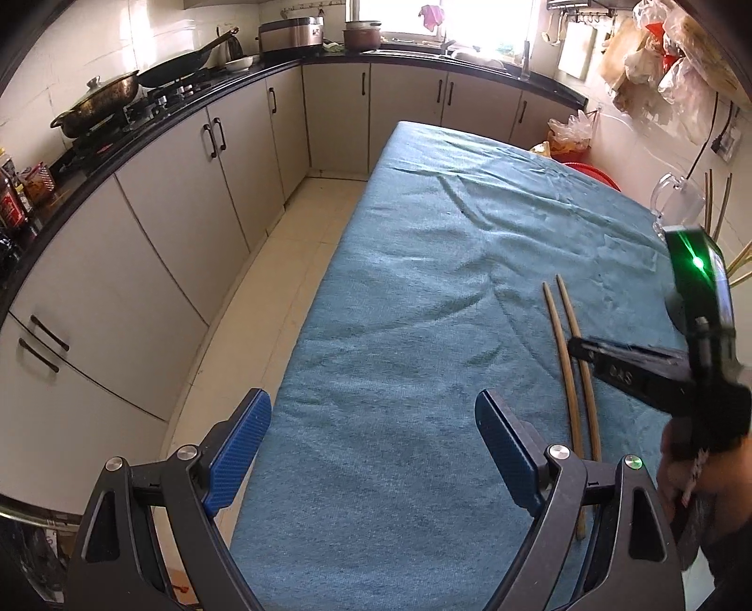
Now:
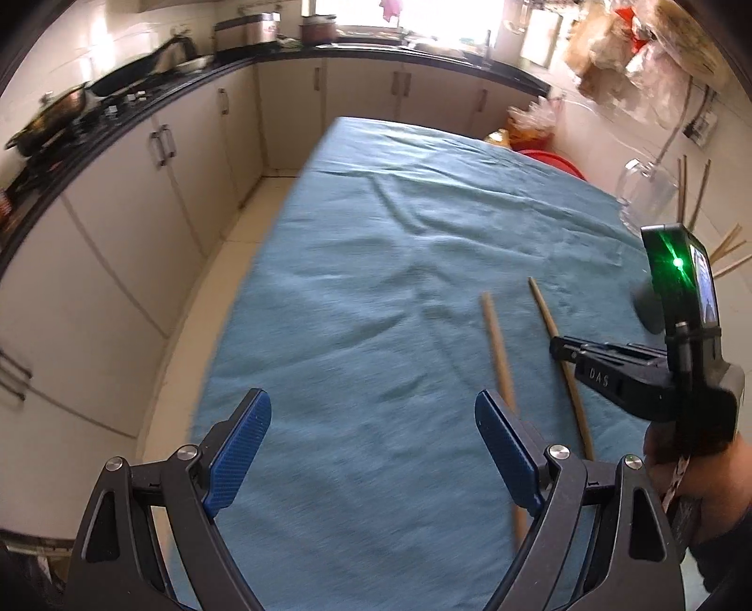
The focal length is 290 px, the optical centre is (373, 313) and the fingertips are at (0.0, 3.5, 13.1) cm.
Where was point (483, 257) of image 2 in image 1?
[541, 253]
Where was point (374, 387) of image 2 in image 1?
[459, 354]
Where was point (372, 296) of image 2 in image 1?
[453, 278]
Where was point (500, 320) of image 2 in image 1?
[558, 307]
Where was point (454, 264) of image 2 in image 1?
[518, 257]
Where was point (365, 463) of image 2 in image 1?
[453, 420]
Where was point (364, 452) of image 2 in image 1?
[452, 410]
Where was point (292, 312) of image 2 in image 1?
[384, 285]
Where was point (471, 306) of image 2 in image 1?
[535, 293]
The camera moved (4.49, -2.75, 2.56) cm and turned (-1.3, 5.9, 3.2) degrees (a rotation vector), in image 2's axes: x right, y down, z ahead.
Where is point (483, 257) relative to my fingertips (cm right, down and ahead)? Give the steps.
Match in image 1: (541, 253)
Lens distortion: too large to triangulate
Depth by eye: about 27.6 cm
Right of the camera: about 11.2 cm
Down from the camera: about -5.7 cm
From the fingertips = (right, down, depth) - fingertips = (11.2, -5.7, 27.6) - (0.0, 3.5, 13.1) = (11.2, -9.2, 14.5) cm
Between the fingers? no
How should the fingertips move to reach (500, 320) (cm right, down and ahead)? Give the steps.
Match in image 1: (558, 307)
Lens distortion: too large to triangulate
Depth by eye: about 23.5 cm
Right of the camera: about 11.1 cm
Down from the camera: about 0.6 cm
From the fingertips = (right, down, depth) - fingertips = (11.1, 0.6, 23.5) - (0.0, 3.5, 13.1) = (11.1, -2.9, 10.4) cm
Between the fingers? no
